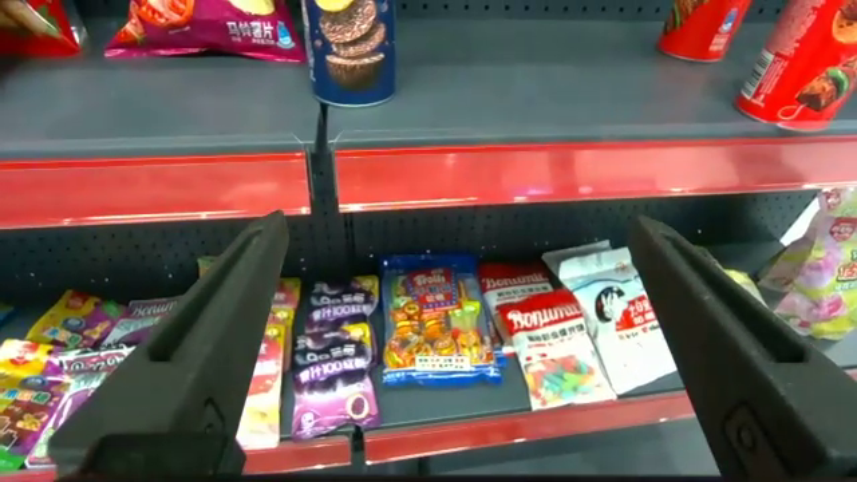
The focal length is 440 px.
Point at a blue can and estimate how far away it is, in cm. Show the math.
Position in the image: (350, 34)
Edge pixels: (308, 54), (394, 51)
Size in the image = sqrt((394 - 308)^2 + (54 - 51)^2) = 86 px
Real size ≈ 6.1 cm
Distance from the camera = focal length * real size / size in the image = 440 * 6.1 / 86 = 31.2 cm
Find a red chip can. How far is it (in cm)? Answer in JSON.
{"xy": [703, 20], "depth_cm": 41.5}
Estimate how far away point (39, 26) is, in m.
0.374
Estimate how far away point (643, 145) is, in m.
0.303
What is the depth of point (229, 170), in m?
0.272
